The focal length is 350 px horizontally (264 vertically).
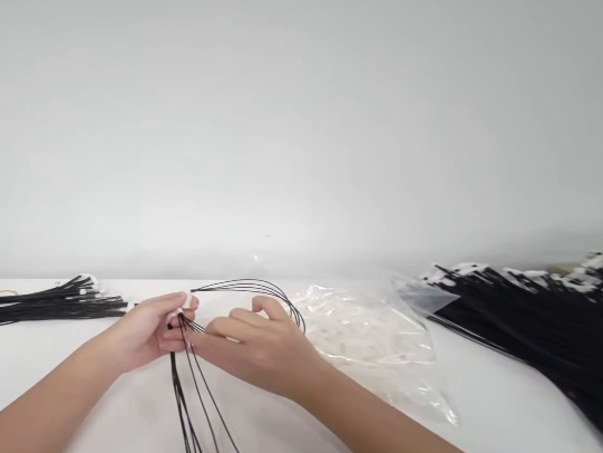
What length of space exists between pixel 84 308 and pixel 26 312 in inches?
3.36

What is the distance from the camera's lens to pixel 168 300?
34.4 cm

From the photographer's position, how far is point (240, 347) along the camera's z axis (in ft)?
0.977

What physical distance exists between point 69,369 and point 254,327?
175 millimetres

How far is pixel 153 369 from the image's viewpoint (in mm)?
381

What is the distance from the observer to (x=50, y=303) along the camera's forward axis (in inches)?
16.98

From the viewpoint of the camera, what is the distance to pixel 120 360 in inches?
11.52

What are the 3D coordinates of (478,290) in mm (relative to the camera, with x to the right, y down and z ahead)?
(228, 121, 628)

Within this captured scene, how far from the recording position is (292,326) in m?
0.338

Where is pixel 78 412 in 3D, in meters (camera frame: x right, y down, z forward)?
(-0.184, 0.219, 0.257)

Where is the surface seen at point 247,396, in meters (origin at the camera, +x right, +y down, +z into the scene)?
(-0.051, 0.231, 0.361)

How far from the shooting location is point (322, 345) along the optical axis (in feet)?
1.442

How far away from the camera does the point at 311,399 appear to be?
1.005ft

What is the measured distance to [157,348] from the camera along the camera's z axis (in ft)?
1.096
